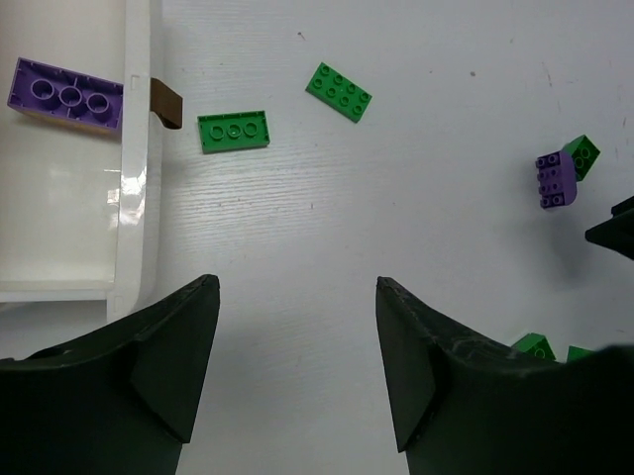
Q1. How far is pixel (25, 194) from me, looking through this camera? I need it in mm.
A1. 256 mm

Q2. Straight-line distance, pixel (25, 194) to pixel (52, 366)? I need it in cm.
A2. 25.0 cm

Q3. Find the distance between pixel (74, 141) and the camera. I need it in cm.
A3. 26.2 cm

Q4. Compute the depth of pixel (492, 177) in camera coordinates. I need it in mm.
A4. 450 mm

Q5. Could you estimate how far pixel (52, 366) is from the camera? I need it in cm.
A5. 6.1 cm

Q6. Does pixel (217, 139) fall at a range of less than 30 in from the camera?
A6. yep

